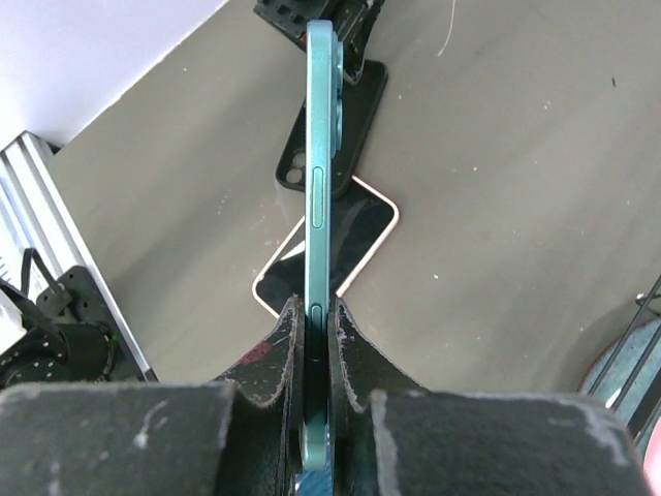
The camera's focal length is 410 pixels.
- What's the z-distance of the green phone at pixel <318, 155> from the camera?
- The range from the camera to the green phone at pixel <318, 155> is 11.4 centimetres.
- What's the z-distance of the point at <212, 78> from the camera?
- The range from the camera to the point at <212, 78> is 46.5 centimetres.
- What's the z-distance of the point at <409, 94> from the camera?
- The range from the camera to the point at <409, 94> is 40.1 centimetres.
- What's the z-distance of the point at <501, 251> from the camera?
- The range from the camera to the point at <501, 251> is 35.4 centimetres.
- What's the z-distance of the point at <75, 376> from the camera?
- The range from the camera to the point at <75, 376> is 37.3 centimetres.
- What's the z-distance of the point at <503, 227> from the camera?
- The range from the camera to the point at <503, 227> is 35.7 centimetres.
